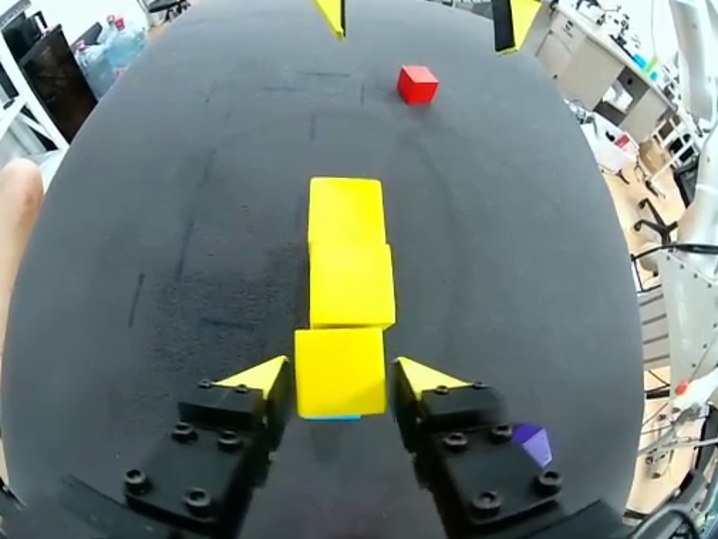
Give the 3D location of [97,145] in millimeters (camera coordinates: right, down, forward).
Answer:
(-283, -129, 210)

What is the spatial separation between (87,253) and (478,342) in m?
0.322

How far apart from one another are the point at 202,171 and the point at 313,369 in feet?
0.666

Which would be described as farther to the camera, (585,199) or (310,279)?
(585,199)

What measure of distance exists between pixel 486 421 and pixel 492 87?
0.401 metres

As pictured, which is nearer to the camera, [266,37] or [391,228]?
[391,228]

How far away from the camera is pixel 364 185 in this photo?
4.89 inches

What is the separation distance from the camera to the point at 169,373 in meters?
0.162

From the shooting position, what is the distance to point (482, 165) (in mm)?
259

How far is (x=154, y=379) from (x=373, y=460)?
15.4 centimetres

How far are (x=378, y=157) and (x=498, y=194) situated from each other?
115mm

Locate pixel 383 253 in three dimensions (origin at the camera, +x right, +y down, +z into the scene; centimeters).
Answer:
(0.9, -0.6, 11.5)

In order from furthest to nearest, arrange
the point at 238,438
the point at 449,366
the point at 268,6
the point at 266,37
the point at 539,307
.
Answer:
the point at 268,6 → the point at 266,37 → the point at 539,307 → the point at 449,366 → the point at 238,438

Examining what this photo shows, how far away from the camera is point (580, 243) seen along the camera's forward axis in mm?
248

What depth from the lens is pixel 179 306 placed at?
0.586 feet

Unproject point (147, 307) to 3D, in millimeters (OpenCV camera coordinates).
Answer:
(-150, 30, 174)

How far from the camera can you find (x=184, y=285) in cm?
18.4

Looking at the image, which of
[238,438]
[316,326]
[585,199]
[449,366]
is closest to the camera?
[238,438]

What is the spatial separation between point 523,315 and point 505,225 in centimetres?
7.9

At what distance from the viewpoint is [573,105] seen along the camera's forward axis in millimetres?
1334

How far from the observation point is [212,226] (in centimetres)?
20.2

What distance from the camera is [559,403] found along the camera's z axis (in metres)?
0.190

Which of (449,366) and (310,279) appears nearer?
(310,279)
